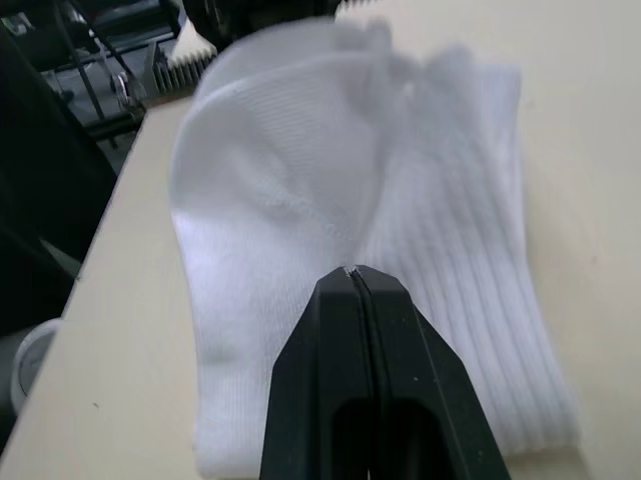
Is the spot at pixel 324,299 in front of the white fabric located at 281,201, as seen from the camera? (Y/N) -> Y
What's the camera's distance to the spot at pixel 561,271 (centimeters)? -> Its depth is about 11.9 centimeters.
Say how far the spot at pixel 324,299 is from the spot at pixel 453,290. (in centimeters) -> 3.8 centimeters or so.
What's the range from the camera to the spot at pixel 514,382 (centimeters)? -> I'd estimate 8.2 centimeters.
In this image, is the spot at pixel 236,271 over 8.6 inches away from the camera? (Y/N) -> N
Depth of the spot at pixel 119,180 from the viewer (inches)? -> The depth is 8.2 inches.
